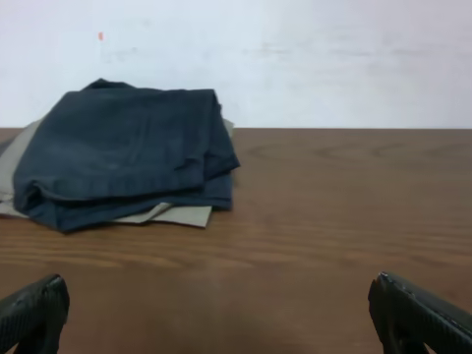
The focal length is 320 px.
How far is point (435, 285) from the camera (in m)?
0.30
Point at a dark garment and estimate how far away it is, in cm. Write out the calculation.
Location: (130, 151)
Endpoints: (20, 164), (227, 135)
Apparent size = sqrt((227 - 20)**2 + (164 - 135)**2) = 209 px
Real size ~ 25.1 cm
Depth = focal length * real size / apparent size = 320 * 25.1 / 209 = 38.4 cm
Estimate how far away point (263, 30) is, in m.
0.53
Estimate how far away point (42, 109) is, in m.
0.60
